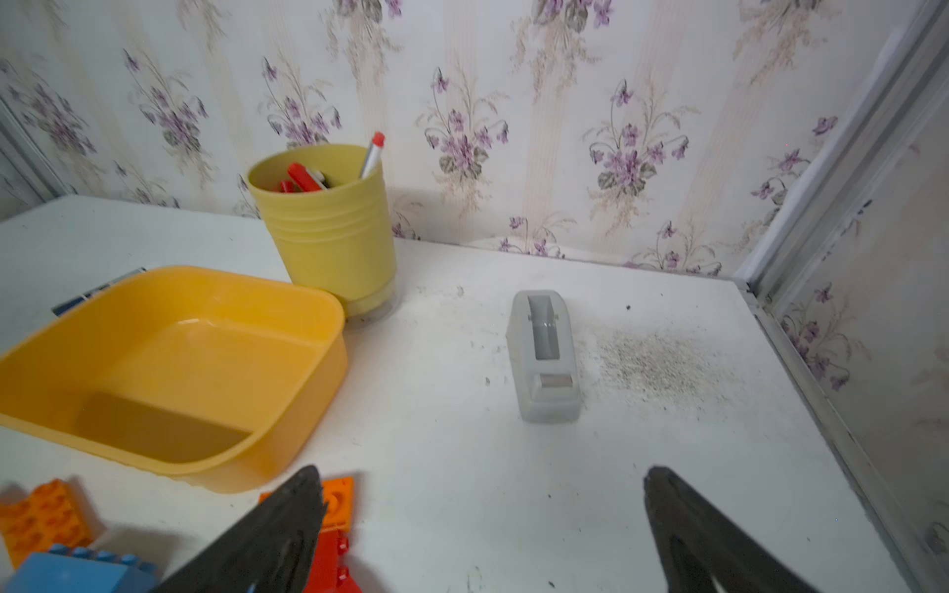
If the orange lego at [337, 488] were moved across to the opposite side of the gripper, which way would it go in the image, left or right?
1. left 2. right
Answer: 2. right
Pulling the yellow tub at [331, 227] toward the side edge of the photo it's farthest from: left or right?
1. right 2. left
Answer: 1. right
